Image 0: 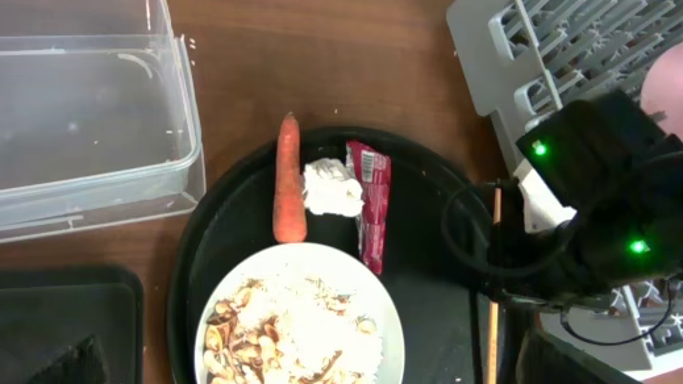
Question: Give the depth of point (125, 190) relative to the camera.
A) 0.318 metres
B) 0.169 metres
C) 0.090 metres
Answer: A

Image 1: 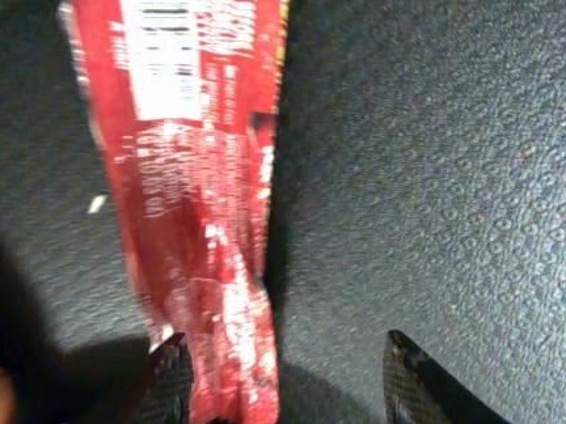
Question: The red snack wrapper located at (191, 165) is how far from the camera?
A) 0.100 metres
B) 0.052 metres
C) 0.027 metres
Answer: A

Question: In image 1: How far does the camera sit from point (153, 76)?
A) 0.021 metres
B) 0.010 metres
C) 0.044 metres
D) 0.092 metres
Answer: D

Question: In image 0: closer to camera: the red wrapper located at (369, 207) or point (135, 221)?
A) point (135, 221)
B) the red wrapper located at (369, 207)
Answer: A

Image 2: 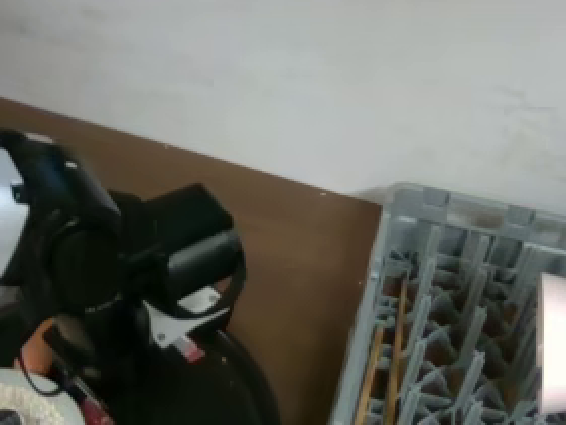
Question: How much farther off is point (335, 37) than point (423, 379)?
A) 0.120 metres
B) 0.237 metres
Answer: A

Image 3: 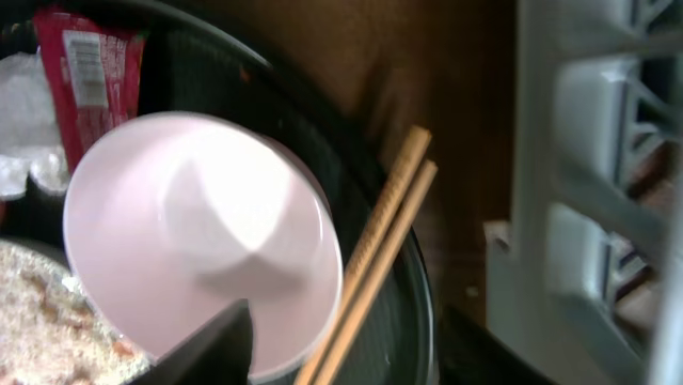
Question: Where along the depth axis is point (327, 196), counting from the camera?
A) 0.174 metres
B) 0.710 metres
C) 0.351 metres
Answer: A

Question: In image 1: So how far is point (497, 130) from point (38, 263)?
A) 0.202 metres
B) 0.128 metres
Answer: B

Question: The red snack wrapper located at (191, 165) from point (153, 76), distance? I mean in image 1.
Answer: 0.021 metres.

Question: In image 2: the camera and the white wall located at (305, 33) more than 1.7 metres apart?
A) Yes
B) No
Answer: B

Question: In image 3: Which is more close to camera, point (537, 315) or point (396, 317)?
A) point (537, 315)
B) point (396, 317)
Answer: A

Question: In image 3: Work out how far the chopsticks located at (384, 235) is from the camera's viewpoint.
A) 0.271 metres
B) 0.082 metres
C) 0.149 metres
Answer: C

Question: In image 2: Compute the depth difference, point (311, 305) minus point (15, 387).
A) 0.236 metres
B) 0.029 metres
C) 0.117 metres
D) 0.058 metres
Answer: C

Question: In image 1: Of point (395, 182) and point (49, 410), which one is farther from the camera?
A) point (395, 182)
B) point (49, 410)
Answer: B

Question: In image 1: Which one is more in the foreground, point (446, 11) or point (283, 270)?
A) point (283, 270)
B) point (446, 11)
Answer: B

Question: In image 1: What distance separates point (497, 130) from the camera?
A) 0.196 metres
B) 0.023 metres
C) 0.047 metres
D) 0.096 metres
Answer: D

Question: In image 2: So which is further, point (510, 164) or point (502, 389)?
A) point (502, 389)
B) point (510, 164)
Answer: B

